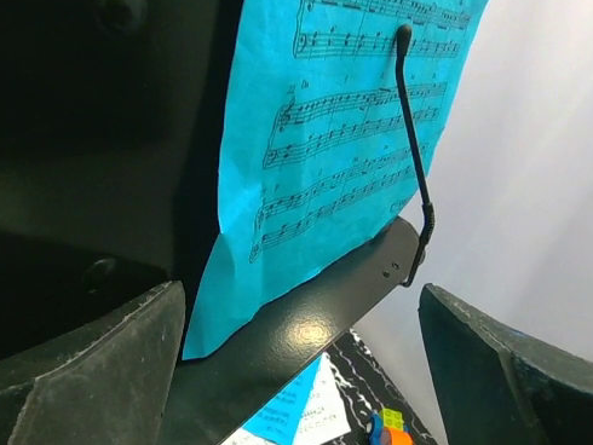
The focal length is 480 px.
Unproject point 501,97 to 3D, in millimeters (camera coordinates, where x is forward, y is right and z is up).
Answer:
(659, 287, 175)

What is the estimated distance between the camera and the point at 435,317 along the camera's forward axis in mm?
132

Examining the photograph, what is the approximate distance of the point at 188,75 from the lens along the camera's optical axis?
0.371 ft

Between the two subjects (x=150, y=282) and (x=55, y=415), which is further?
(x=150, y=282)

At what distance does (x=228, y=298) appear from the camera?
16.4 centimetres

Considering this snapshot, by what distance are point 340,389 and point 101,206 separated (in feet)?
2.377

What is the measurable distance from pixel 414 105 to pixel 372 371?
665 mm

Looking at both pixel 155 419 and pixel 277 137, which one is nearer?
pixel 155 419

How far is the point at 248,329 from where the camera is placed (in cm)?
19.2

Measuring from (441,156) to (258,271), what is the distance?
0.634m

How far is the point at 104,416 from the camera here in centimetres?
9.2

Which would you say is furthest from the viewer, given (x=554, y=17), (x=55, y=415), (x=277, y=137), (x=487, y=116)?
(x=487, y=116)

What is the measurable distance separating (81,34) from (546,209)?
0.641 metres

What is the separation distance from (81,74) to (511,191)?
0.657m

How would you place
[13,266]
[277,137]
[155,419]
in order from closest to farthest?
1. [13,266]
2. [155,419]
3. [277,137]

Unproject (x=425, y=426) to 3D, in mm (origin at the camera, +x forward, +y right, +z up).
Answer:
(776, 216, -342)

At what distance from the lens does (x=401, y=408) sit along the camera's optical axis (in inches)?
30.89

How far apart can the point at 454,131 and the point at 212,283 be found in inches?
25.91

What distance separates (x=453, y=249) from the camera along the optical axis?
741 millimetres

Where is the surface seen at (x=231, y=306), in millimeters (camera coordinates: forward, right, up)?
(169, -23, -30)

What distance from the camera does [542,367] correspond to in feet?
0.266

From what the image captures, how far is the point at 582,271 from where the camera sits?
57.9 centimetres

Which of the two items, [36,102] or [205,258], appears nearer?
[36,102]
